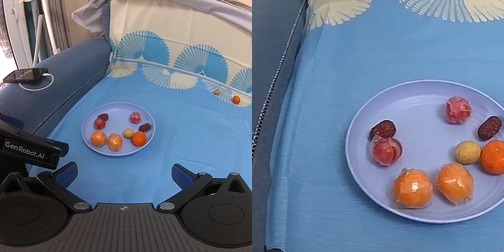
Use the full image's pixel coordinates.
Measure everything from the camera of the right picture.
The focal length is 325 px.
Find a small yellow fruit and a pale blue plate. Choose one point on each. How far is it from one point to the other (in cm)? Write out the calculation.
Small yellow fruit: pixel (467, 151), depth ≈ 35.0 cm
Pale blue plate: pixel (427, 208), depth ≈ 33.1 cm
Offset across the image ≈ 7.5 cm
Depth offset = 35.0 - 33.1 = 1.9 cm
Total distance = sqrt(offset across the image^2 + depth offset^2) = sqrt(7.5^2 + 1.9^2) = 7.7 cm
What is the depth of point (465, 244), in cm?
31.1
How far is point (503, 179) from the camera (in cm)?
34.2
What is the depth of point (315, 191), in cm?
34.6
